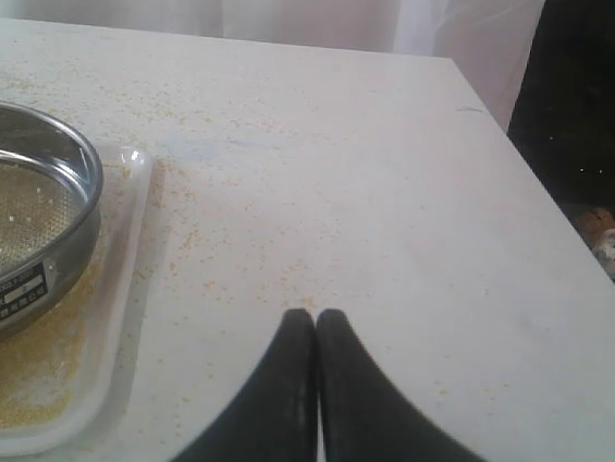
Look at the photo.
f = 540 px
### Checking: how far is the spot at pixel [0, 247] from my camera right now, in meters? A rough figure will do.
It's about 0.34 m away.

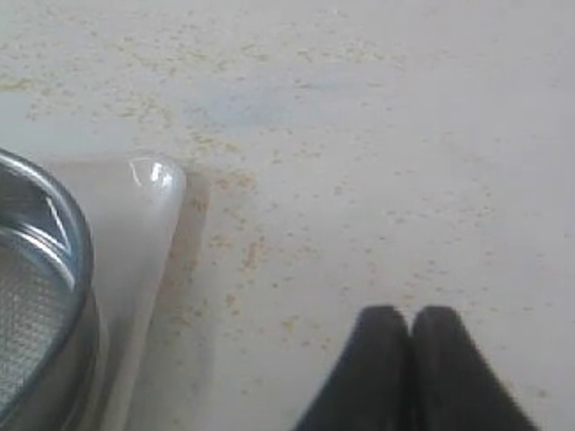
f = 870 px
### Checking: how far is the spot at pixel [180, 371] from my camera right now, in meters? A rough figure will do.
It's about 0.34 m away.

